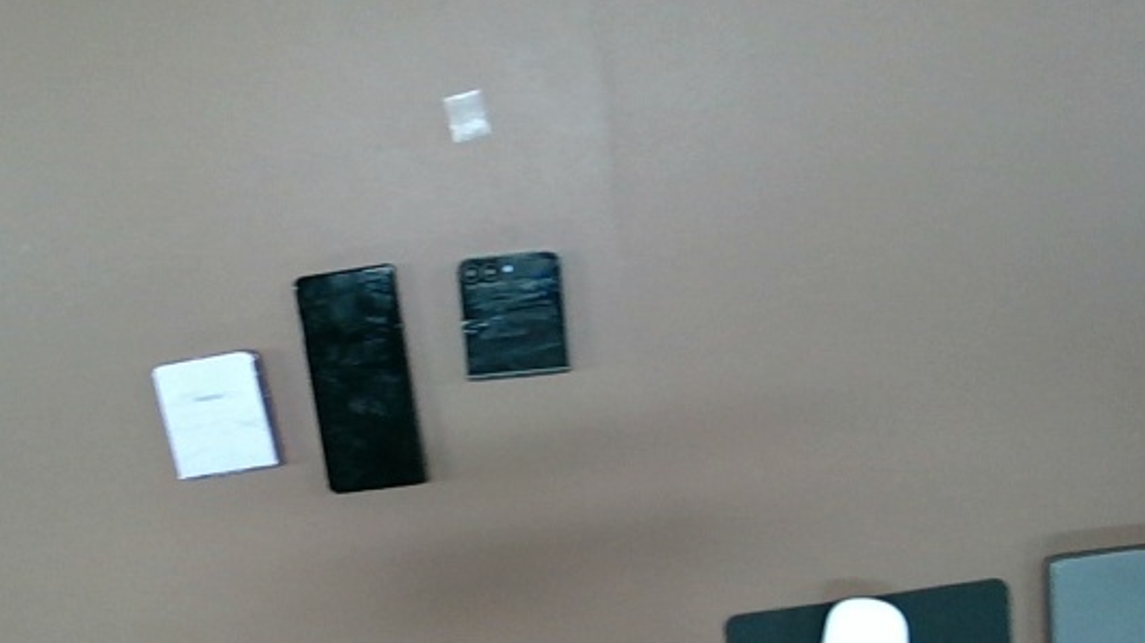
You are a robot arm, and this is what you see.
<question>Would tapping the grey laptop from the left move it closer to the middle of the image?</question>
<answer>No</answer>
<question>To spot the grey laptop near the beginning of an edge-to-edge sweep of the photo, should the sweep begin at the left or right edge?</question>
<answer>Right</answer>
